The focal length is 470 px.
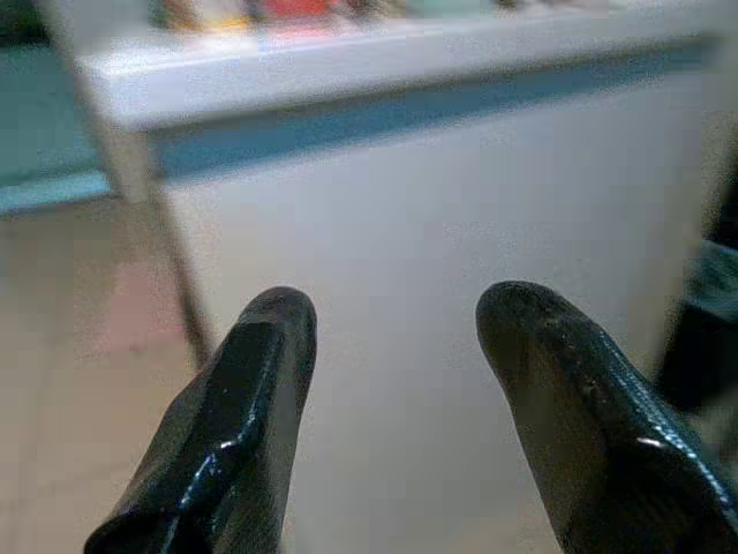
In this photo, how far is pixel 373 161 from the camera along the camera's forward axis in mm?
378

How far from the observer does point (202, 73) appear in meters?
0.291

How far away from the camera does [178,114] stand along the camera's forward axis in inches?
11.54

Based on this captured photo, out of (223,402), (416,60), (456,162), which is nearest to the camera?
(223,402)

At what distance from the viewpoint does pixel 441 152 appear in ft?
1.313

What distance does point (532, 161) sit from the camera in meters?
0.448

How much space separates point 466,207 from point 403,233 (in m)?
0.069

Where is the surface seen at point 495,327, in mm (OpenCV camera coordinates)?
(26, 12, 94)

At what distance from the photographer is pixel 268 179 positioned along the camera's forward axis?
0.350 meters

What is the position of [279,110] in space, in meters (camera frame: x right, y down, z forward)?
(-0.062, -0.111, 0.325)

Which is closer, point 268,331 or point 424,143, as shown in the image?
point 268,331

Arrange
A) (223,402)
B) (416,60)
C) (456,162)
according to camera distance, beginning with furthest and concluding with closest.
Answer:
1. (456,162)
2. (416,60)
3. (223,402)

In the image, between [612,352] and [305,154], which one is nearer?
[612,352]

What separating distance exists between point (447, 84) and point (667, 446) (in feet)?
1.171

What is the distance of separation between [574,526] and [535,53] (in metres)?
0.393

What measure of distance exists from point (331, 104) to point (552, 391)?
30.4cm

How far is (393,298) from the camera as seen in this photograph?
458mm

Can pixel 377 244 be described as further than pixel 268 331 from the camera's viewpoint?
Yes

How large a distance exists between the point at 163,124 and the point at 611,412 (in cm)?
31.1

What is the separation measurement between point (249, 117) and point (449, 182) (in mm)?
186

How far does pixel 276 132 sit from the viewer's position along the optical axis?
0.332 meters

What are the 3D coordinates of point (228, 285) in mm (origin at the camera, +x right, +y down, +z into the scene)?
(-114, 13, 379)

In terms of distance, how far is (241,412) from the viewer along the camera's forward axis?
2.42 inches
